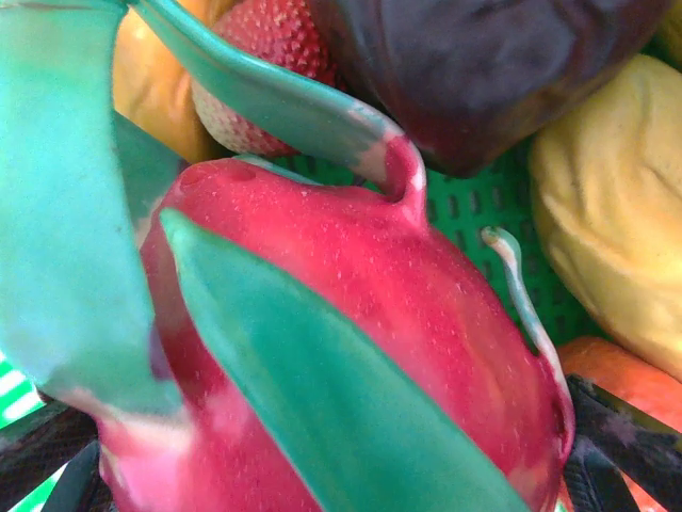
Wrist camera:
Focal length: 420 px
Depth estimate for point (517,449), please. (in inches)
=> 3
Give me the direct distance from point (517,449) to point (225,451). (in inches)
=> 2
depth of point (368,347)
(in inches)
=> 2
Is point (225,451) less than 2 inches out from the lens?
=> no
the camera and point (190,396) less than 4 inches apart?
=> yes
How far are point (191,337) and point (368,347) from each other? (in inches)
=> 1
